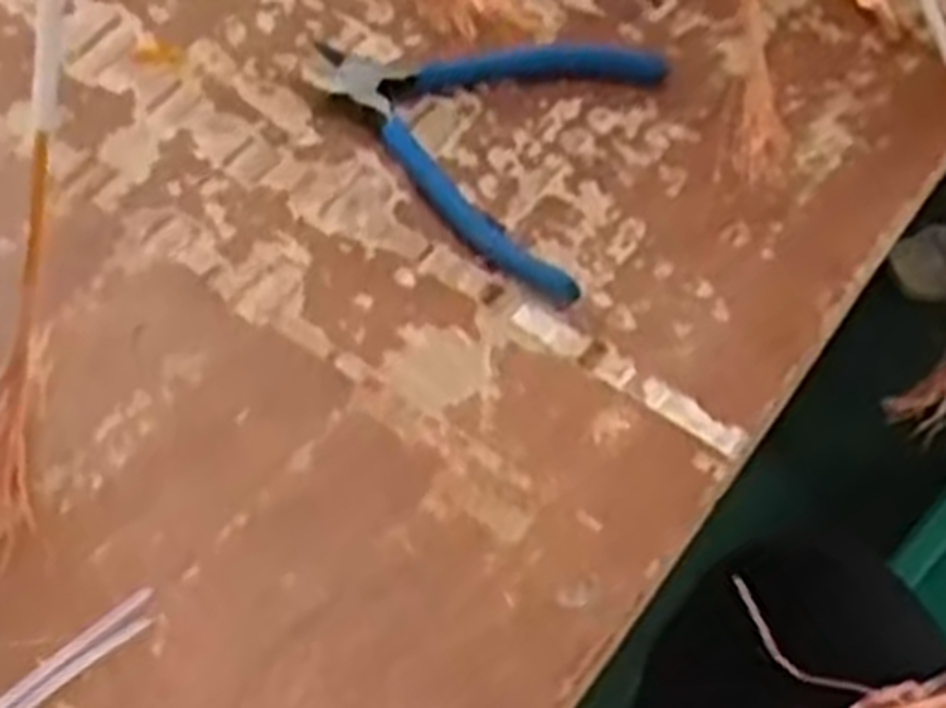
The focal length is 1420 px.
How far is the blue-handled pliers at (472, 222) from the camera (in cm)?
56.0
